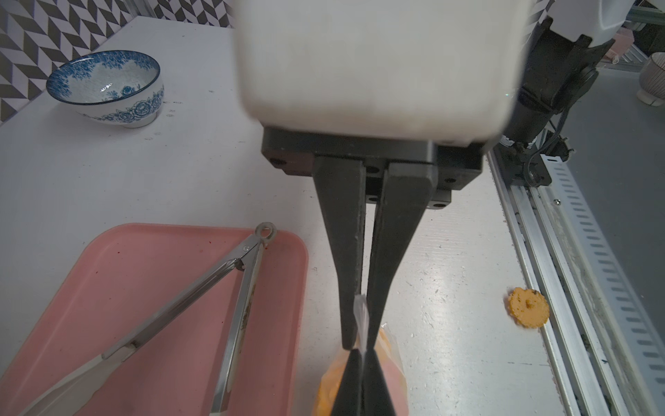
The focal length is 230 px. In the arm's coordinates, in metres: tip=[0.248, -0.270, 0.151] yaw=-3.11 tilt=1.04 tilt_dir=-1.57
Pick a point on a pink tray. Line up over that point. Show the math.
Pink tray: pixel (144, 288)
Where the gripper would land: (344, 369)
Error right in the image: about -0.199 m
Error up in the image: about 0.062 m
Image right, in the arm's axes = (cos(yaw), sin(yaw)) = (cos(-3.11), sin(-3.11)) = (-1.000, -0.032)
Image up, in the arm's axes = (-sin(yaw), cos(yaw)) = (0.032, -1.000)
Move = error right * image right + error up * image up = -0.199 * (-1.000, -0.032) + 0.062 * (0.032, -1.000) = (0.201, -0.056) m
New position = tip + move = (0.248, -0.270) + (0.201, -0.056) = (0.449, -0.326) m
Length of the move = sqrt(0.201^2 + (-0.056)^2) = 0.209 m
Lined up to begin with (within 0.02 m)? 0.209 >= 0.02, so no
